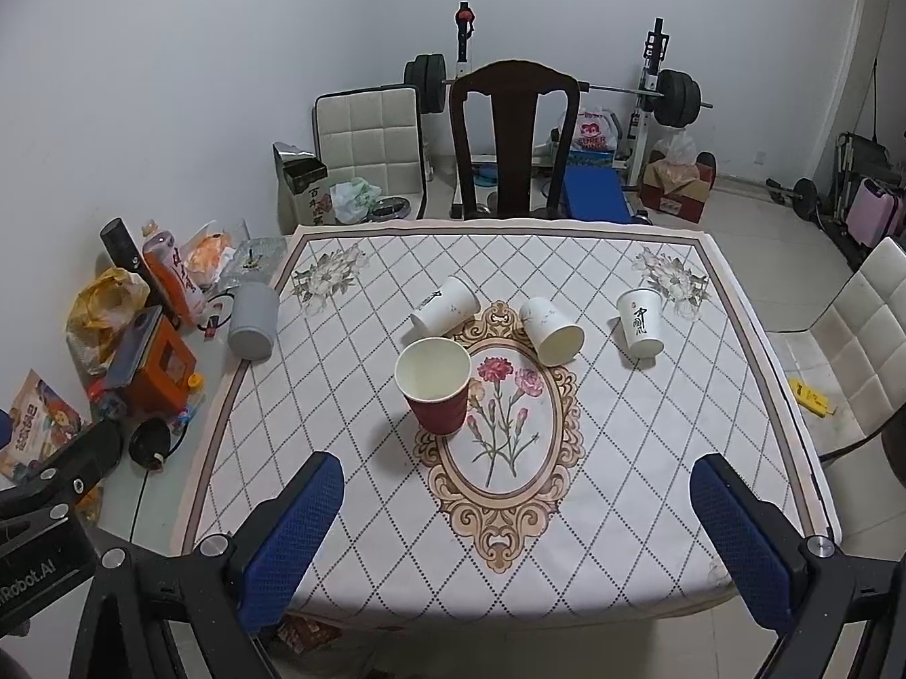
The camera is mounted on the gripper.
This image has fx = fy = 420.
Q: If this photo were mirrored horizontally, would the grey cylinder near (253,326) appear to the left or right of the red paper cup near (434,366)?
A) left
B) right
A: B)
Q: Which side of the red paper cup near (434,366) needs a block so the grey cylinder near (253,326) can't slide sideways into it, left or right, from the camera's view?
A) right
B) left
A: B)
